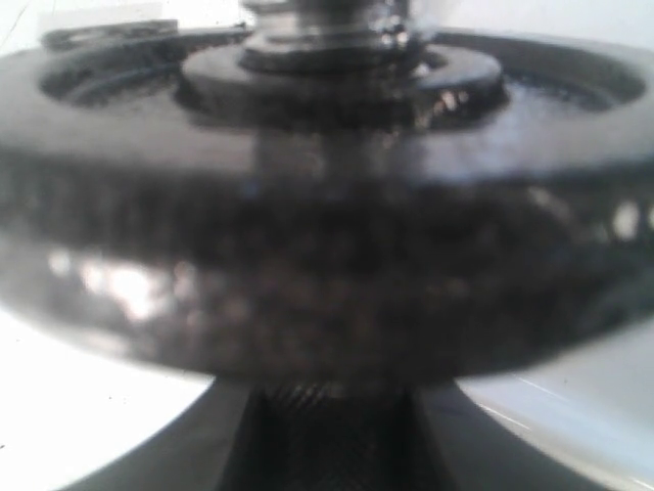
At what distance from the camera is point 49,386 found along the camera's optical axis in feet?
0.767

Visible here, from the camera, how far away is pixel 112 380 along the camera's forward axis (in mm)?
229

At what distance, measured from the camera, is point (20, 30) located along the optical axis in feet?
0.902

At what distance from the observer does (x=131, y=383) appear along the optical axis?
22.7 centimetres

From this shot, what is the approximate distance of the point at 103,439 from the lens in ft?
0.737

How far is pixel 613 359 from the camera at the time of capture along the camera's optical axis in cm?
17.9

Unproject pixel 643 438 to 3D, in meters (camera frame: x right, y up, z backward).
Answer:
(0.109, -0.074, -0.173)

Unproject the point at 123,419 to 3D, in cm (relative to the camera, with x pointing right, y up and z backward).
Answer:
(-8.9, -8.7, -22.4)

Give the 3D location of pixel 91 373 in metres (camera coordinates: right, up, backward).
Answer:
(-0.106, -0.069, -0.231)

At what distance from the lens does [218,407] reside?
0.074 metres

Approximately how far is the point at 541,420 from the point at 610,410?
24mm

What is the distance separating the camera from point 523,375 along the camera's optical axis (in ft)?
0.602

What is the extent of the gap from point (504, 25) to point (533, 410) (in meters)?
0.153

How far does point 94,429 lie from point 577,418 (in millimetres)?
199

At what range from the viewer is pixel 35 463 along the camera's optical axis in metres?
0.229

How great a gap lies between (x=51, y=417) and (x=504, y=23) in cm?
26.4
